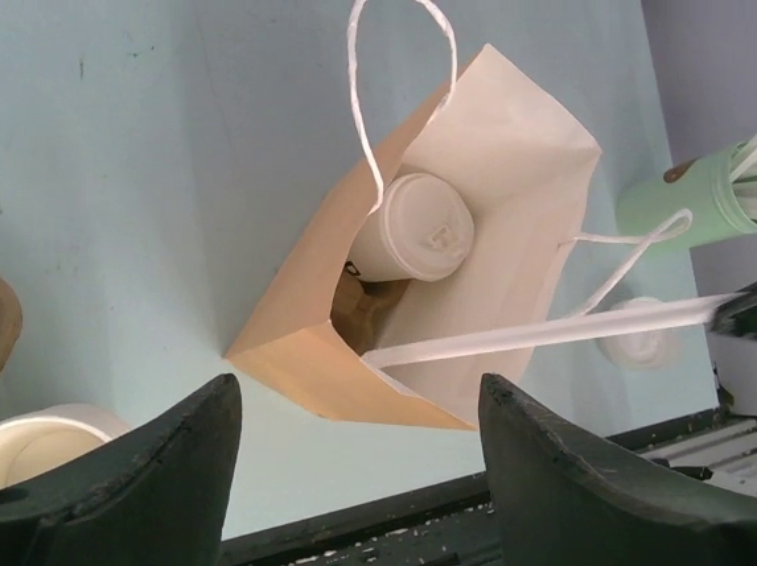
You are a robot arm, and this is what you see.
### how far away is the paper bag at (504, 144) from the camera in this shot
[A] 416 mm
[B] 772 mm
A

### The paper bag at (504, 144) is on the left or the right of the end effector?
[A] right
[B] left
A

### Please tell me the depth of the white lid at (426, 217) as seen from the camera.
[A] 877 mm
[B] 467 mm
B

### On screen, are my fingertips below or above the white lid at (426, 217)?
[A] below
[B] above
A

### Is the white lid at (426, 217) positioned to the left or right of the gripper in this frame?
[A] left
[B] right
B

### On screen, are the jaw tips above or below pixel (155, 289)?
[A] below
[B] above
A

